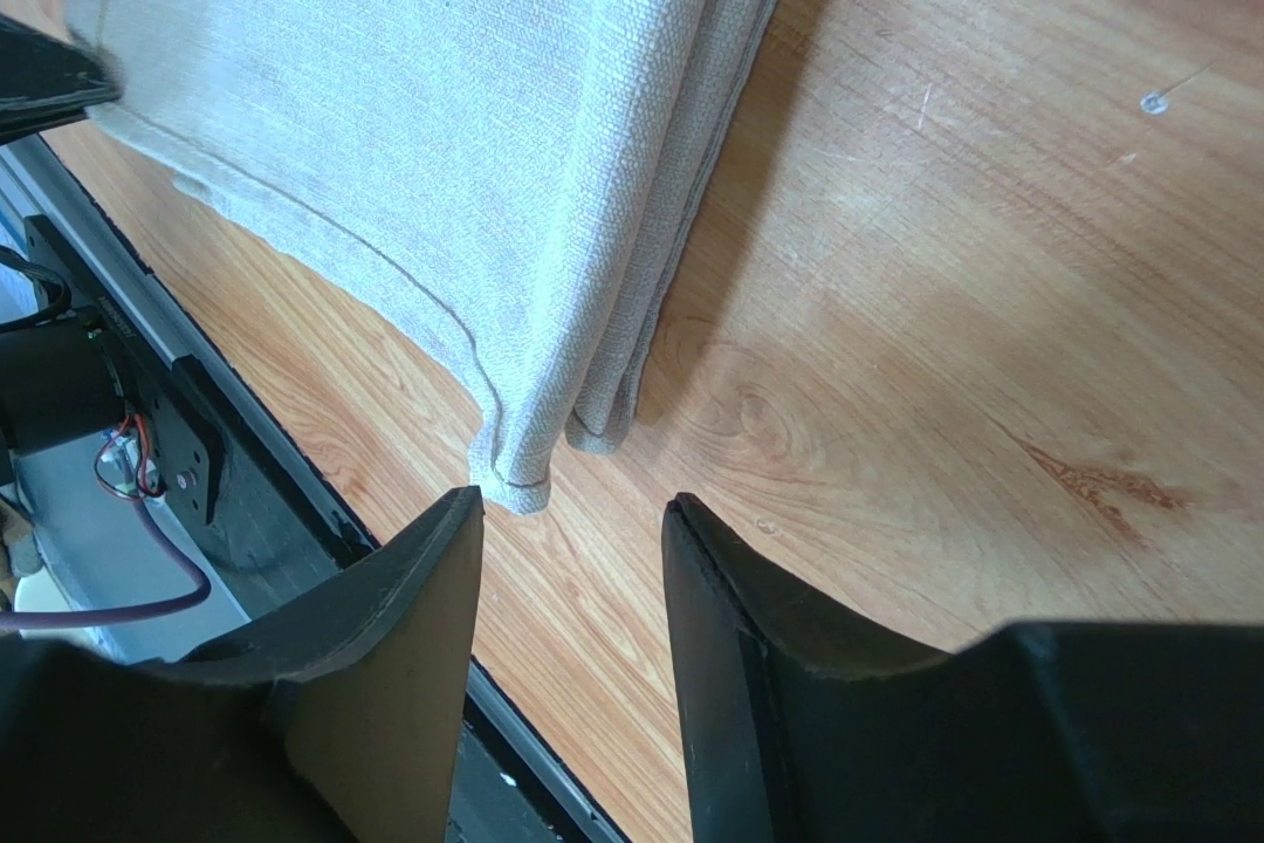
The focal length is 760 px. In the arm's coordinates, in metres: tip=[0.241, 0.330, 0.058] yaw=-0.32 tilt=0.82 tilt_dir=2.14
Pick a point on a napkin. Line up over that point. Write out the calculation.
Napkin: pixel (500, 176)
Going straight down, the gripper lands at: (688, 433)
Gap right in the image ≈ -0.051 m
Gap up in the image ≈ 0.057 m
Image right, in the arm's axes = (cos(yaw), sin(yaw)) = (cos(-0.32), sin(-0.32)) = (0.949, -0.315)
Image up, in the arm's axes = (-sin(yaw), cos(yaw)) = (0.315, 0.949)
Move = gap right * image right + gap up * image up = -0.051 * (0.949, -0.315) + 0.057 * (0.315, 0.949) = (-0.030, 0.070) m
Goal = tip + move = (0.241, 0.330) + (-0.030, 0.070) = (0.211, 0.400) m
Length of the move = sqrt((-0.030)^2 + 0.070^2) = 0.076 m
Already lined up (within 0.02 m)? 0.076 >= 0.02, so no
